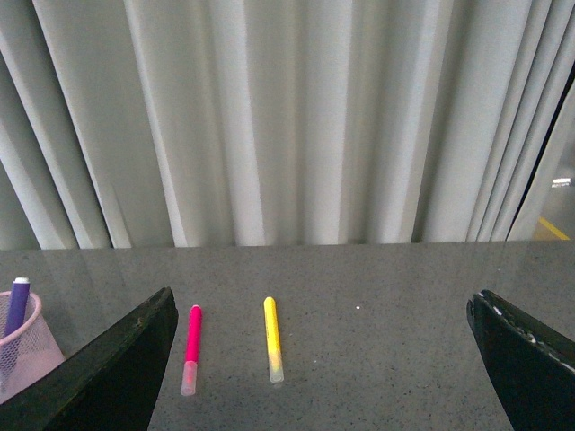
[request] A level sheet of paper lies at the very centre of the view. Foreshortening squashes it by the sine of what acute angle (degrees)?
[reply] 28
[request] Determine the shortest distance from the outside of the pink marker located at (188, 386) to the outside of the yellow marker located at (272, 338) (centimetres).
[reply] 8.3
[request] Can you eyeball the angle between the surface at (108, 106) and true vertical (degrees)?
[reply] 6
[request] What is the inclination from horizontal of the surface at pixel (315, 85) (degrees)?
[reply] 88
